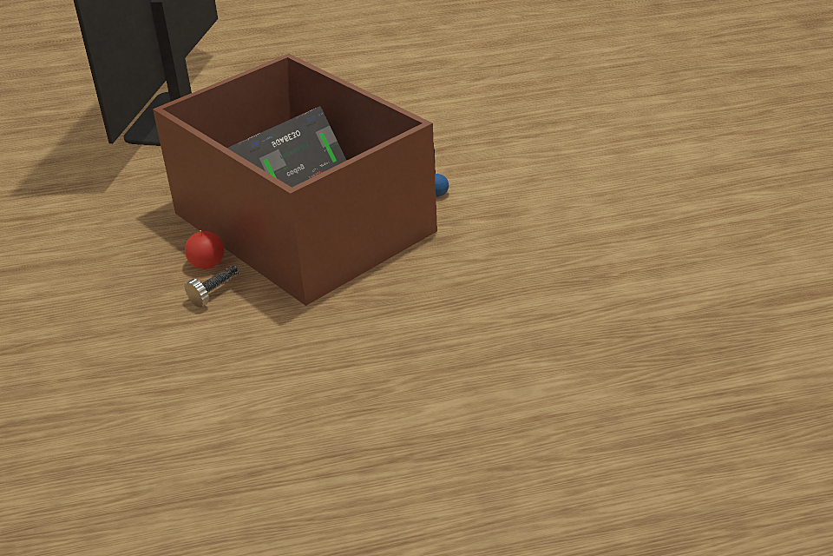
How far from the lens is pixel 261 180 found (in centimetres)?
170.5

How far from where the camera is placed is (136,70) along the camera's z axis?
2102 mm

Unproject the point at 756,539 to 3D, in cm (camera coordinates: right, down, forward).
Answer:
(42.9, 32.9, 136.2)

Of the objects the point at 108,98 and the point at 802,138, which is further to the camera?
the point at 802,138

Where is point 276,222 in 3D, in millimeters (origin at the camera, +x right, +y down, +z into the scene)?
(-225, -88, 1732)

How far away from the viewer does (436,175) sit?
2.013 meters

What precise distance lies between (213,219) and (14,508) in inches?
25.15

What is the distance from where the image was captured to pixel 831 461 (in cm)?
145.9

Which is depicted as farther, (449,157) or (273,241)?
(449,157)

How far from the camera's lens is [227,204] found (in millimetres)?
1838

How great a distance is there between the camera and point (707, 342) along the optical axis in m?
1.665

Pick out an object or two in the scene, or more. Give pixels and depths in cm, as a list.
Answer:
- bolt (203, 288): 176.9 cm

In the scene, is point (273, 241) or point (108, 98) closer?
point (273, 241)

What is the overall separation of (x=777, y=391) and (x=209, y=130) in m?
1.089

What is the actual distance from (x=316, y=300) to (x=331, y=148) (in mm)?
327

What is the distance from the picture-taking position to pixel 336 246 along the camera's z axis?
1.774 meters

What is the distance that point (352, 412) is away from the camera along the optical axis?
157.9 centimetres

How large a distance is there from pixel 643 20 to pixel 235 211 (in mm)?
1276
